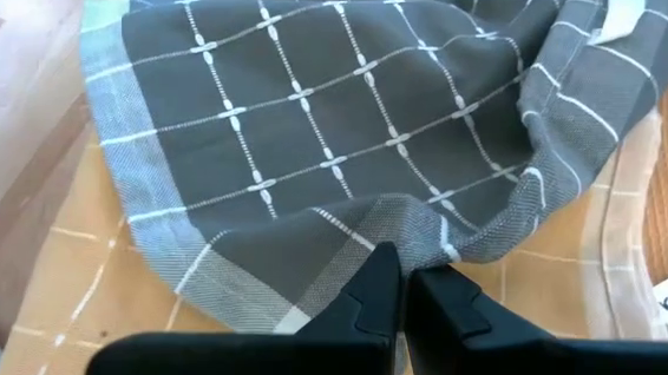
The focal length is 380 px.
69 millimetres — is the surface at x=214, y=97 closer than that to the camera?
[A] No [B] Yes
[A] No
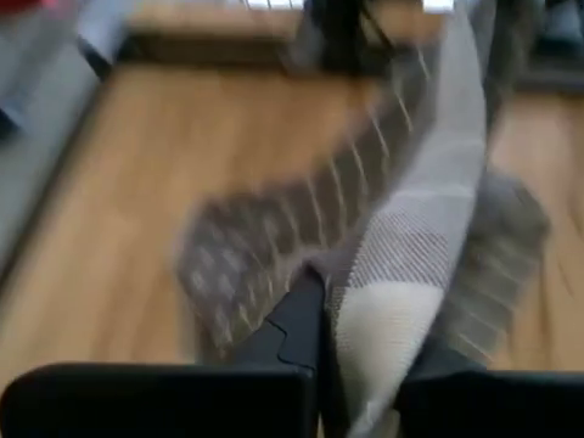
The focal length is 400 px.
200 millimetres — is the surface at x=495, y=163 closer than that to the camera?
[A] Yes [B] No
[B] No
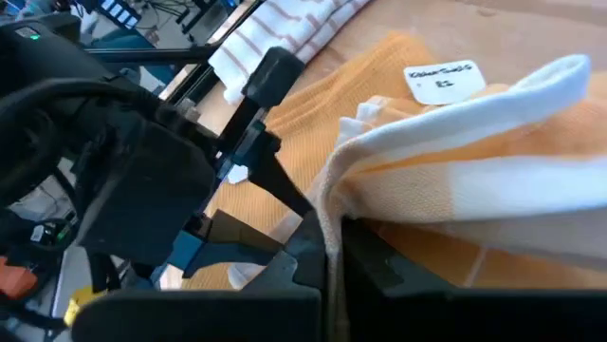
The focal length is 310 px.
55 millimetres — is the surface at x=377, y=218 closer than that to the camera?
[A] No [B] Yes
[A] No
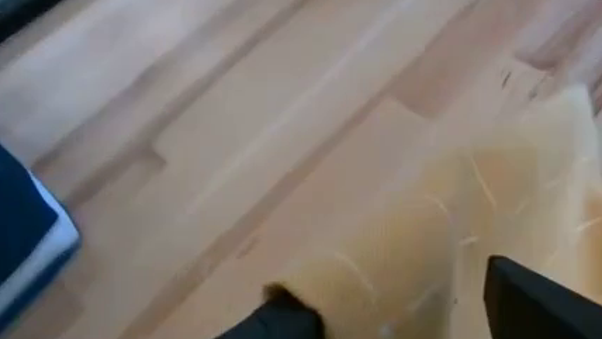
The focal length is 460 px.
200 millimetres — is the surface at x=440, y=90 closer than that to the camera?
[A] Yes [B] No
[B] No
